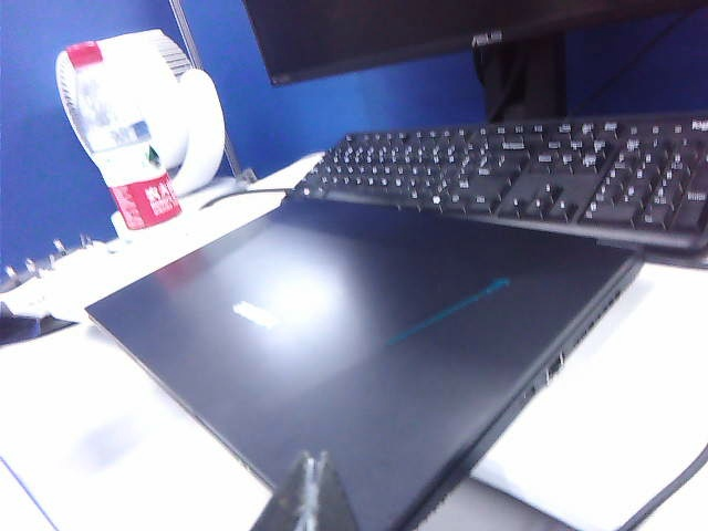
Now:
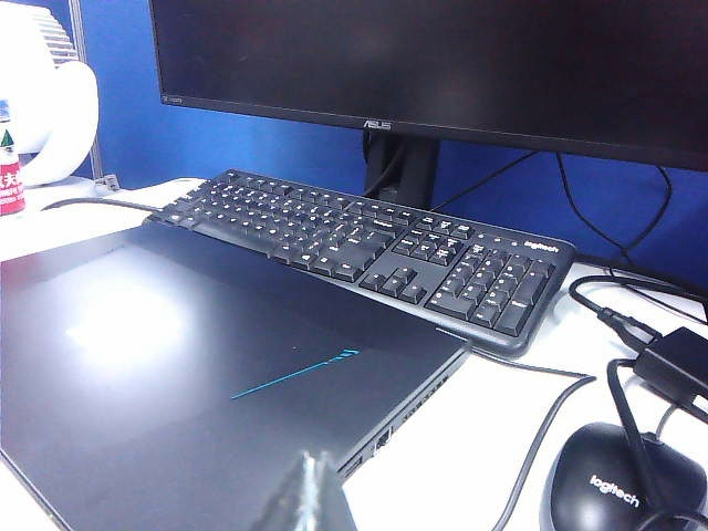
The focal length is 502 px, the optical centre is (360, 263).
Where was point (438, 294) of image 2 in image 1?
[593, 206]
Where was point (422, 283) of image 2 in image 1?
[570, 199]
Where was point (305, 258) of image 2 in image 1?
[436, 201]
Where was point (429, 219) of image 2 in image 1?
[567, 127]
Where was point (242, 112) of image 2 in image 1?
[346, 71]
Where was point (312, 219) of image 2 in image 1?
[436, 161]
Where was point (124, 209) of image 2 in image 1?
[263, 195]
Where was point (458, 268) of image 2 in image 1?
[612, 172]
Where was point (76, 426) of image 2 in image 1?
[256, 388]
